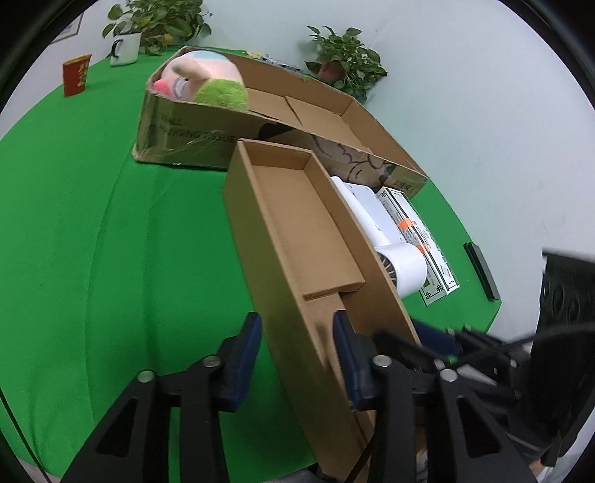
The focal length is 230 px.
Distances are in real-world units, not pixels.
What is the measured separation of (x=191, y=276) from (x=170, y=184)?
102 mm

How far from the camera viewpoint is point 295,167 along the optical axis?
209 mm

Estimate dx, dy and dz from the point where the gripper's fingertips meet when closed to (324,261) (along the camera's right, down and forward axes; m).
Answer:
(0.021, -0.032, 0.033)

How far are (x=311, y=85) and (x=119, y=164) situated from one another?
499mm

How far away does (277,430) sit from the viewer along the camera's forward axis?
4.70 inches

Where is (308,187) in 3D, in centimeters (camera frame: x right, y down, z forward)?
(1.2, -6.3, 20.2)

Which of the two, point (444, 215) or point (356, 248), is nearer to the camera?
point (356, 248)

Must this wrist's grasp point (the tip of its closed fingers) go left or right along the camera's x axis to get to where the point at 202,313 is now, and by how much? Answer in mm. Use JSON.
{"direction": "left", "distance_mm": 64}

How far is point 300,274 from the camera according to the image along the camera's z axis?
0.150m

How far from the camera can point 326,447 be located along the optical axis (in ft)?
0.338

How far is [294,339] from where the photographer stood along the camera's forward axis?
122mm

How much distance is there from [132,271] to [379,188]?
32.9cm

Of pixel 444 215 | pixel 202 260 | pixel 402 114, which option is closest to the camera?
pixel 202 260

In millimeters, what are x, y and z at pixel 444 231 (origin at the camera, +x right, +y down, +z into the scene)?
(347, -61, 452)

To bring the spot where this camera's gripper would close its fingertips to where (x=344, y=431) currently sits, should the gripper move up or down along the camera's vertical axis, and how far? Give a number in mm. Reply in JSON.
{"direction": "down", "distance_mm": 56}

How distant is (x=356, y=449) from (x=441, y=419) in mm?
60

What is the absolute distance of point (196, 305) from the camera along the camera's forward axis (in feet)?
0.476

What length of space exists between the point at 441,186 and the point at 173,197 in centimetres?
87.2

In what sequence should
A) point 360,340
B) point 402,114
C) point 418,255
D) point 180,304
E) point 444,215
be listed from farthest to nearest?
point 402,114, point 444,215, point 418,255, point 180,304, point 360,340

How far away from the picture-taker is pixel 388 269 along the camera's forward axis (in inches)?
7.02

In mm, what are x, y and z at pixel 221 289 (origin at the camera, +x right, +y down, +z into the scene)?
(-54, 24, 161)

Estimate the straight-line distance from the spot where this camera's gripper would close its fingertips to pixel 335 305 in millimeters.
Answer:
40

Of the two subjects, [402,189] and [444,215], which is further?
[444,215]

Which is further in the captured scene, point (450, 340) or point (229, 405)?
point (450, 340)

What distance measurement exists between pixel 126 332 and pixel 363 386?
0.140 metres

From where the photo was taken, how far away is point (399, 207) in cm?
29.2

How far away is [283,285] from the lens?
0.413 ft
